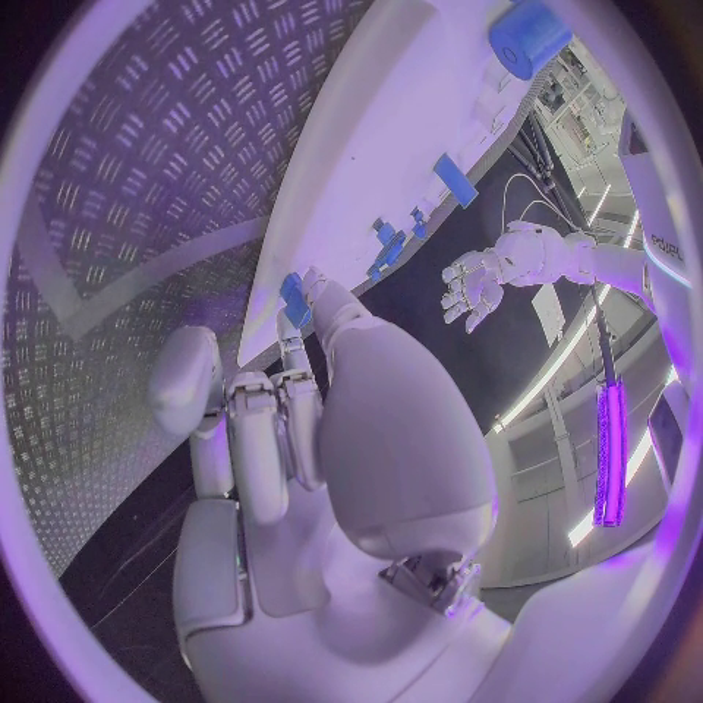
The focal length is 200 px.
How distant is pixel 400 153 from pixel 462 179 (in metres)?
0.073

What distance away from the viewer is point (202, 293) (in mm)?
82

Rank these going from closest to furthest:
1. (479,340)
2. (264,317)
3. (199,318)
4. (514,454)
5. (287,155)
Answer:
1. (287,155)
2. (199,318)
3. (264,317)
4. (479,340)
5. (514,454)

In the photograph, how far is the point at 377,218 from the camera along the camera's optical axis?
0.133m

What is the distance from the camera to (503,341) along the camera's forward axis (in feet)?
3.231

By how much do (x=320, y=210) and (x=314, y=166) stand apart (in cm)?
1.6

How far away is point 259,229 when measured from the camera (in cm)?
8.5

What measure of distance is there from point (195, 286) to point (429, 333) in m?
1.138

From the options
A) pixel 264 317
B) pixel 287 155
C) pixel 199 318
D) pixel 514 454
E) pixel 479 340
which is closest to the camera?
pixel 287 155

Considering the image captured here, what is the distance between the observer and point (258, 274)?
0.105 meters

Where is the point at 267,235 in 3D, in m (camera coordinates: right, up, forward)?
(-0.039, 0.047, 0.090)

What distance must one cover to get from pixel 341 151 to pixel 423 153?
0.248ft

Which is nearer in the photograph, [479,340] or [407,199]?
[407,199]

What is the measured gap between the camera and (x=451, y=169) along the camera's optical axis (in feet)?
0.378

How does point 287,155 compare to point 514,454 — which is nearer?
point 287,155

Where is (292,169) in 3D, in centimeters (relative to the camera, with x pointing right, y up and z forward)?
(-2.2, 6.1, 6.7)

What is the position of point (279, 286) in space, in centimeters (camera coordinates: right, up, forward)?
(-4.5, 3.6, 12.9)

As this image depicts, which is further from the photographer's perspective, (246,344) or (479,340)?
(479,340)

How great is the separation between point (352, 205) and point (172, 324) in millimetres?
106

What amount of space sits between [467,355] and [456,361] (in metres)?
0.080

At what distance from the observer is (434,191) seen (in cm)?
20.6

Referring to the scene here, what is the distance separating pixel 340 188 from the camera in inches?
2.96

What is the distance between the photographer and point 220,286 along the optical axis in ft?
0.294
